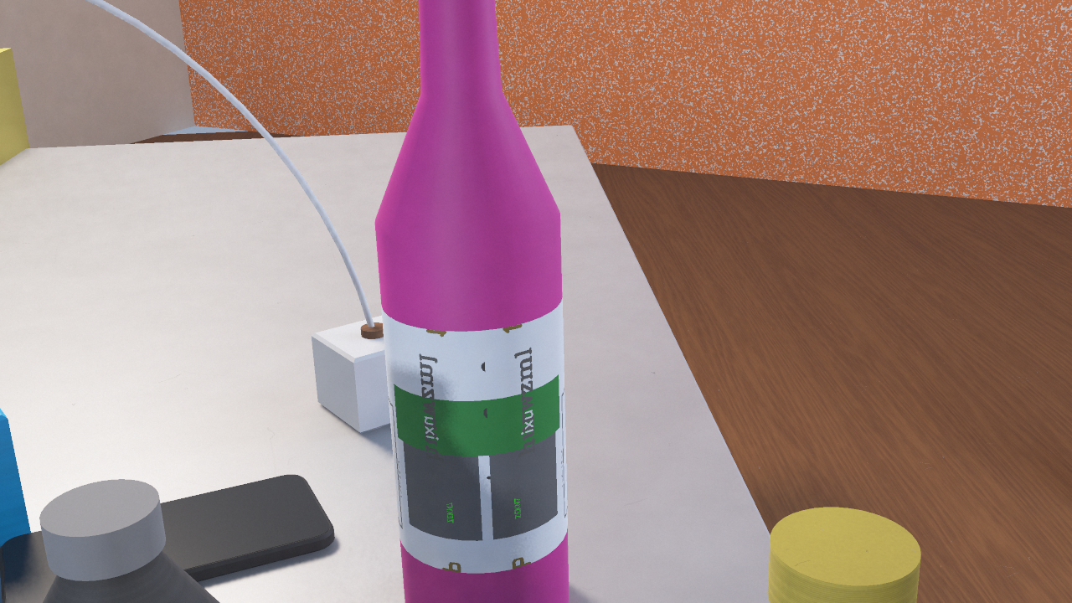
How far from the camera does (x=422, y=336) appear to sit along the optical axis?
0.465m

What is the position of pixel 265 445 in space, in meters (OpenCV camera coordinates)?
(-0.162, 0.086, 0.705)

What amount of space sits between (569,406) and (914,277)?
7.184 ft

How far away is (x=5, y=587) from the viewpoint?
555 mm

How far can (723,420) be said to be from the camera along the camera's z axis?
2.072 metres

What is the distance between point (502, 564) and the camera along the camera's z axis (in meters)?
0.497

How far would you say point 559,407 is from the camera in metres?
0.497

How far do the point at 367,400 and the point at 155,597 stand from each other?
0.399 meters

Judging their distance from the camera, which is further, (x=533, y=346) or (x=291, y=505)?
(x=291, y=505)

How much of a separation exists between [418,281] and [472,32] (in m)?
0.097

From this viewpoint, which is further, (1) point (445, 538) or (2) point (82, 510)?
(1) point (445, 538)

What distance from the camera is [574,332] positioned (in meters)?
0.862

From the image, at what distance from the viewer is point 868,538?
243 millimetres

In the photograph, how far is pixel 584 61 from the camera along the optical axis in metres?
3.816

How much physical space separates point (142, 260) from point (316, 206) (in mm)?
398

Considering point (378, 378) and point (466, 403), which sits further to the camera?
point (378, 378)

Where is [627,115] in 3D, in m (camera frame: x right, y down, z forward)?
(0.297, -0.603, 3.803)

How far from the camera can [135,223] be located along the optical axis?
1.174 m

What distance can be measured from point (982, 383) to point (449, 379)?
75.98 inches

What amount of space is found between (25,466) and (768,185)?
3.094 metres

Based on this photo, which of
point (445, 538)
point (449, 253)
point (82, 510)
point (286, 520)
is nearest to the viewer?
point (82, 510)

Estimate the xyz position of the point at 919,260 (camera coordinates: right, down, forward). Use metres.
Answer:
(0.935, -0.101, 2.871)

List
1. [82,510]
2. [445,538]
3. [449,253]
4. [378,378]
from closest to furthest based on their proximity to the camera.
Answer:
[82,510], [449,253], [445,538], [378,378]
